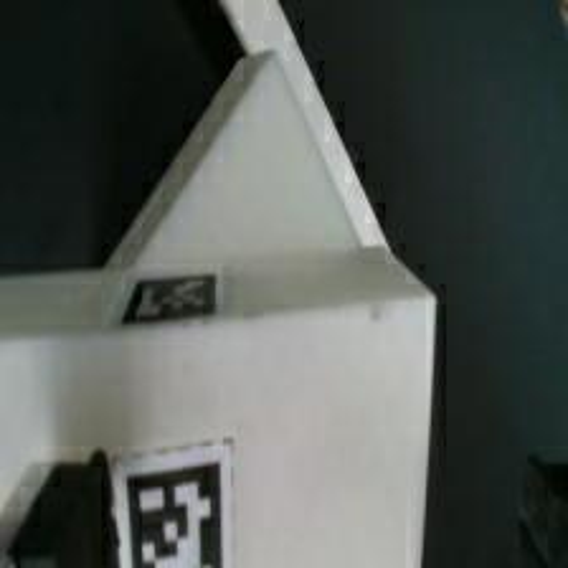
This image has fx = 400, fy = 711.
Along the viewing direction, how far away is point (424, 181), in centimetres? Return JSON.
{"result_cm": 26.2}
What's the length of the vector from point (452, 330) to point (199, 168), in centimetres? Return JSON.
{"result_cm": 22.5}
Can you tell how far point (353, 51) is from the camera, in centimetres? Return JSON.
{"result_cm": 24.3}
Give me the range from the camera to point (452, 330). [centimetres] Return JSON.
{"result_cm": 28.1}
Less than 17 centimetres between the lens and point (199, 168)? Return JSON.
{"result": true}
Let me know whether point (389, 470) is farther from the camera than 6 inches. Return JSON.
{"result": false}
